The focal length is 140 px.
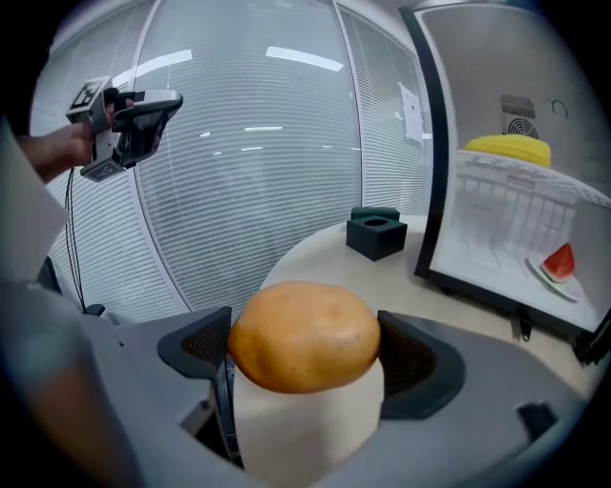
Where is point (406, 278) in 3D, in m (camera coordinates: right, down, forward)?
(0.196, 0.072, 0.247)

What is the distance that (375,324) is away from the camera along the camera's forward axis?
6.3 centimetres

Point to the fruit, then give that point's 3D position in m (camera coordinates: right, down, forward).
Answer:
(303, 334), at (-0.001, 0.036, 0.051)

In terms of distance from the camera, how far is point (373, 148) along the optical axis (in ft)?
2.42

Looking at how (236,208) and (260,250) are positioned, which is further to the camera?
(260,250)

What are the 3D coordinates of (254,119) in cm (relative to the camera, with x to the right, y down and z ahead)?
(-21.1, -50.3, 46.9)

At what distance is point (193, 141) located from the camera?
0.40 m

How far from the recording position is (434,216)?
0.17 meters

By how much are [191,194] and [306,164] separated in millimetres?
517

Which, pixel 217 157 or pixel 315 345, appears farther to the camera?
pixel 217 157

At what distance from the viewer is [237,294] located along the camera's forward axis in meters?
0.70

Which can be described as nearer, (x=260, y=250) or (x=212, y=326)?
(x=212, y=326)

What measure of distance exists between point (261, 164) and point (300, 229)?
35.7cm

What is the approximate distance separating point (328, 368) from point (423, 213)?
70.18 inches

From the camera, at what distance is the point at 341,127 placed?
2.065 ft

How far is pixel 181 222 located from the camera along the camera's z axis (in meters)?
0.48

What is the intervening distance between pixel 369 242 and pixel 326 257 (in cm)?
11.0

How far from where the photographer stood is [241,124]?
0.46 m
